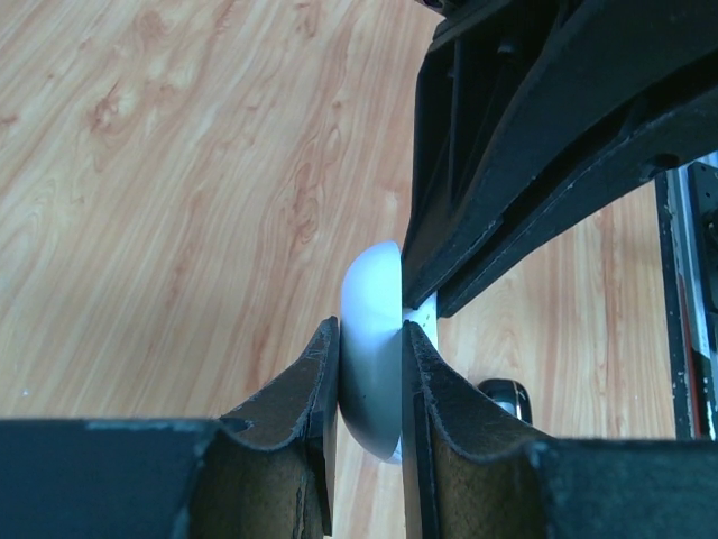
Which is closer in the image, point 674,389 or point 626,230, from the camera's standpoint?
point 674,389

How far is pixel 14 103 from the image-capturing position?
1.337 feet

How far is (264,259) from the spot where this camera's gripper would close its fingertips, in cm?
26.3

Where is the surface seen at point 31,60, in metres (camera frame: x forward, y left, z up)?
(0.429, 0.283, 0.181)

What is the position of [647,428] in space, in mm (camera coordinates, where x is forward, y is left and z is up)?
(409, -252, -139)

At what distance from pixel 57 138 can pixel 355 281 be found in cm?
37.4

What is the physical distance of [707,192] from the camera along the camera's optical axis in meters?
0.546

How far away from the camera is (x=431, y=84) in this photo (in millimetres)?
152

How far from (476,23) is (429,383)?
0.291ft

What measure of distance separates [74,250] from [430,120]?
319 mm

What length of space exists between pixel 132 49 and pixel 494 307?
0.409 metres

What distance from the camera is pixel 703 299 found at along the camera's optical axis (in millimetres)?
487

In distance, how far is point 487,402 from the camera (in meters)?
0.086

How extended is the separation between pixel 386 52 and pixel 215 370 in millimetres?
385

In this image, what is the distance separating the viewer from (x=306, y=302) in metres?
0.390

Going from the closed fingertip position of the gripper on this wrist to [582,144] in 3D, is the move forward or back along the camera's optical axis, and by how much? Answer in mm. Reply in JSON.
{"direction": "back", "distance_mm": 39}

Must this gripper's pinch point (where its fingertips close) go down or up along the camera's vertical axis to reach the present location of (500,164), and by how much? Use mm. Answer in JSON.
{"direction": "up", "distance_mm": 43}

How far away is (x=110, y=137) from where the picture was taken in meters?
0.414

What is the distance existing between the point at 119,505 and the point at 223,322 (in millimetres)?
349

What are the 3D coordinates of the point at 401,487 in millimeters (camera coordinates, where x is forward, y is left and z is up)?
(346, -30, -157)

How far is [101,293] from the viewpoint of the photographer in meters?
0.359

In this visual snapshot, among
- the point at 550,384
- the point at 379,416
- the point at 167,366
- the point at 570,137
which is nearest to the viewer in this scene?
the point at 570,137

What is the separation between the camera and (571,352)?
42.5 cm

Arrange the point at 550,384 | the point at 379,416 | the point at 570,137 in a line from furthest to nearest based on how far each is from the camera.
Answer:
the point at 550,384
the point at 379,416
the point at 570,137

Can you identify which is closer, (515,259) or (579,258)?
(515,259)

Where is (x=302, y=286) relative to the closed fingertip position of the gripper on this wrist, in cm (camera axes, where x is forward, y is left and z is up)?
(24.6, 5.0, 0.5)

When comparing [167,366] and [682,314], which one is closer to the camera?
[167,366]
